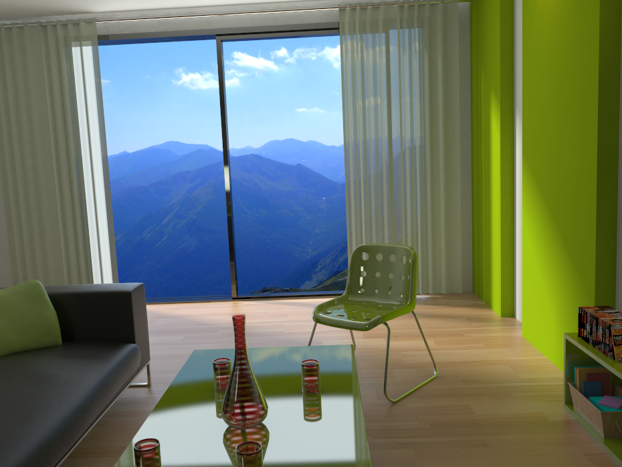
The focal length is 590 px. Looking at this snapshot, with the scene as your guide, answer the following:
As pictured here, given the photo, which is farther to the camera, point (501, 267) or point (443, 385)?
point (501, 267)

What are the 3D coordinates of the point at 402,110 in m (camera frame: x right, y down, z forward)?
(0.81, -1.09, 5.24)

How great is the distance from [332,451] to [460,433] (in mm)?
1064

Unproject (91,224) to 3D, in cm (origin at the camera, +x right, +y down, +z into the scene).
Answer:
(-200, -8, 541)

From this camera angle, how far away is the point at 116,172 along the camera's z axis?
10.9m

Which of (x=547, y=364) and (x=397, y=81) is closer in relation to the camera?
(x=547, y=364)

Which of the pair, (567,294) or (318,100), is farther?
(318,100)

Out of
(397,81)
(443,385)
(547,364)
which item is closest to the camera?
(443,385)

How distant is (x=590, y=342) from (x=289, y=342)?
6.82 feet

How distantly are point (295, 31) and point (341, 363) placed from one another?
354 centimetres

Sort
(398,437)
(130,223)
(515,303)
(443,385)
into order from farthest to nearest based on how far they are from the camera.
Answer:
1. (130,223)
2. (515,303)
3. (443,385)
4. (398,437)

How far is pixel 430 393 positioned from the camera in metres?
3.20

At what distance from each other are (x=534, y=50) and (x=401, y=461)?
8.55 ft

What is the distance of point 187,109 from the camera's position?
37.1 feet

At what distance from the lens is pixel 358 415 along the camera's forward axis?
215cm

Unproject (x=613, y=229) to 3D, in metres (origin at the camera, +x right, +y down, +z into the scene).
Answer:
(1.49, -0.02, 2.94)

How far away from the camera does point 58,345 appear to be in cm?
309

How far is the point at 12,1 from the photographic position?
4.70m

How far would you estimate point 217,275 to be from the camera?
11.7 meters

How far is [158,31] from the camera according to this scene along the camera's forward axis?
5299mm

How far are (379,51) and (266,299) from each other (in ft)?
8.05

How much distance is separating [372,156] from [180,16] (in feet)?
6.78

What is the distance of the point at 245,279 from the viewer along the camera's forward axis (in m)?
11.8
